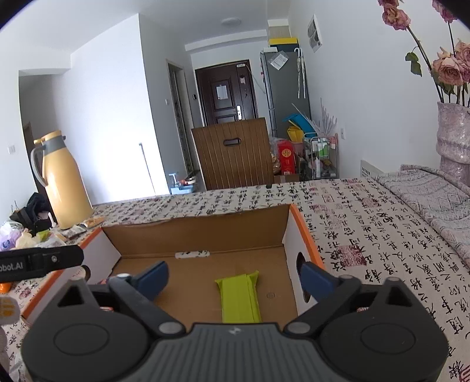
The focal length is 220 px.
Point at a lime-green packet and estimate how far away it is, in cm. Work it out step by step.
Pixel: (239, 297)
Edges: (220, 299), (257, 297)
Size in pixels = √((257 - 220)² + (299 - 297)²) = 37 px
True size ≈ 3.9 cm
Distance = focal length × true size / size in pixels = 220 × 3.9 / 37 = 23.2 cm
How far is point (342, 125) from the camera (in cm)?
150.3
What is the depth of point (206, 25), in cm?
261.8
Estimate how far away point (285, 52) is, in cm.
221.2
